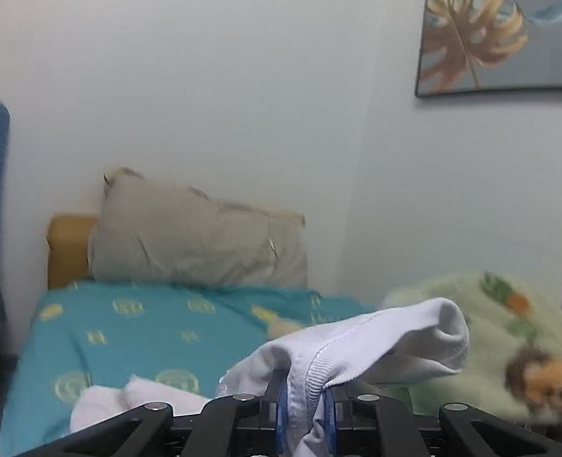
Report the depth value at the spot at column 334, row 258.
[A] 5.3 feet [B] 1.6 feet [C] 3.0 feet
A
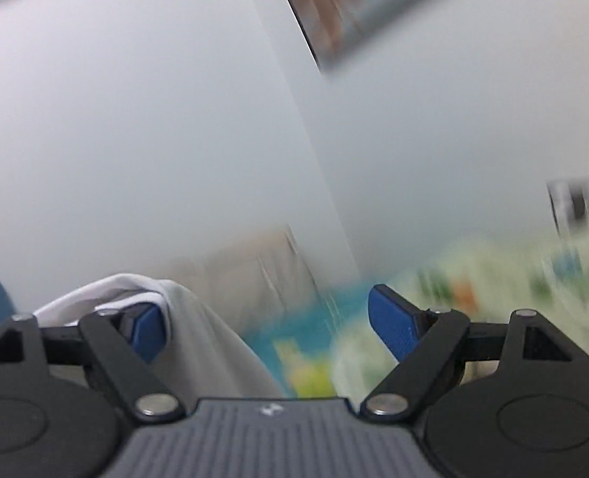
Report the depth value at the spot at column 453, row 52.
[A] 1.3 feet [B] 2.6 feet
B
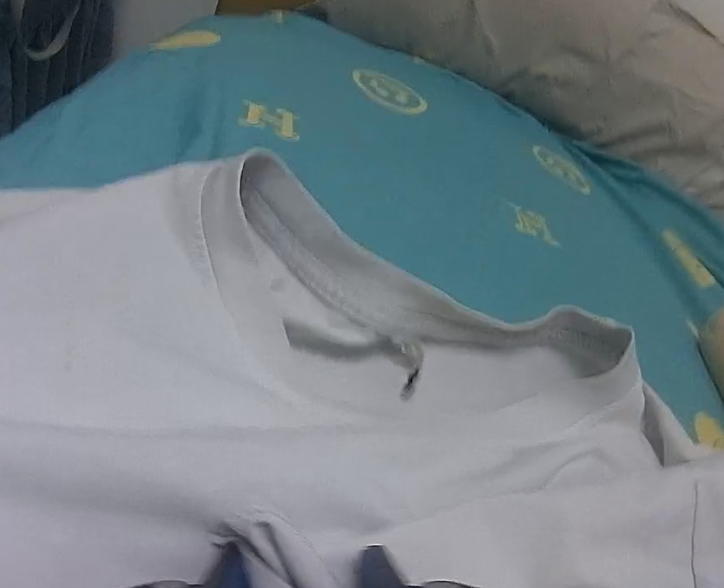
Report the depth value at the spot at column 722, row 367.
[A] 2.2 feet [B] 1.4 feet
B
